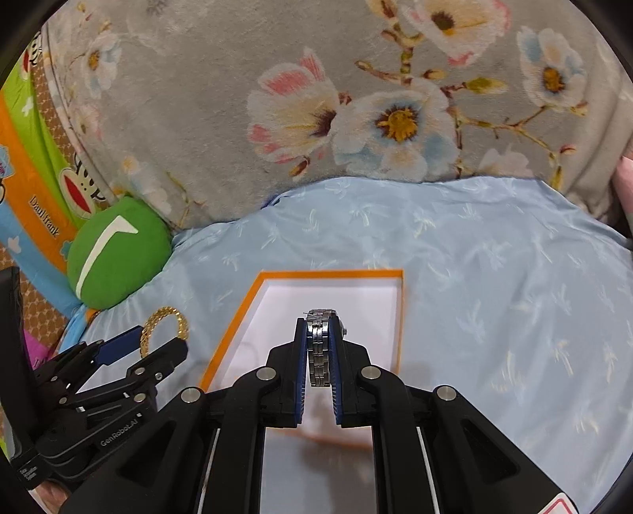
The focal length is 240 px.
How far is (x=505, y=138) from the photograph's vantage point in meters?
0.286

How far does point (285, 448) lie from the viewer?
189mm

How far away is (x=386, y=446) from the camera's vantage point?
0.153ft

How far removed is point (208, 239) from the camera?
1.690ft

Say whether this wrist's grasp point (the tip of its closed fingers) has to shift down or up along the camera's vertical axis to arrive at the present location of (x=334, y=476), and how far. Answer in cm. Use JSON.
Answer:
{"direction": "down", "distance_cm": 15.2}

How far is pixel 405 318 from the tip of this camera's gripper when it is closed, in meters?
0.175

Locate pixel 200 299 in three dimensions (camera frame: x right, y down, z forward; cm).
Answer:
(-20.5, 5.8, 39.1)

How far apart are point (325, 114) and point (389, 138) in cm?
11.1

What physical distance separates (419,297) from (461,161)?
27.3 centimetres

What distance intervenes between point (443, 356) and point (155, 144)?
0.619 meters

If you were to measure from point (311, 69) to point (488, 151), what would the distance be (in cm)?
32.6

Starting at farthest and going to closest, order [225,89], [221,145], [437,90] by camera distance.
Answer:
[221,145] > [225,89] > [437,90]

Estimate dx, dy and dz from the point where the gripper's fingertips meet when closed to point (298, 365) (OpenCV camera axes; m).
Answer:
(-0.008, 0.001, -0.043)

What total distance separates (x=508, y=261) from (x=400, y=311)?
6.68 inches

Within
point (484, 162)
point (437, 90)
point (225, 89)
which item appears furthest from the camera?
point (484, 162)

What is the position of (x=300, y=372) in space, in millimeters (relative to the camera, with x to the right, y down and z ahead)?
(-6, 38, 82)

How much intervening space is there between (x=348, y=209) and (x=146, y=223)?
52.8 centimetres

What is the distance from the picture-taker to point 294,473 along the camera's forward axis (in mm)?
167

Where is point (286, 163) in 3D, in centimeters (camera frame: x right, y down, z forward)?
(-5.9, -19.2, 43.1)

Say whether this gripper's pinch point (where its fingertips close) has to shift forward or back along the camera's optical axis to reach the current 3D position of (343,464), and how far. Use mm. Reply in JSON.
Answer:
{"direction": "forward", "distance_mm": 37}

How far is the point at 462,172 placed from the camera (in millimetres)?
377

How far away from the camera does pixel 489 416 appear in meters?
0.153

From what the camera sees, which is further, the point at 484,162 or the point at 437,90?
the point at 484,162

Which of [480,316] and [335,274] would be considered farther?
[335,274]

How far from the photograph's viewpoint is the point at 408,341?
0.814ft

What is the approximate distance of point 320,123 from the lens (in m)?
0.354

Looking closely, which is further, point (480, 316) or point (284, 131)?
point (284, 131)
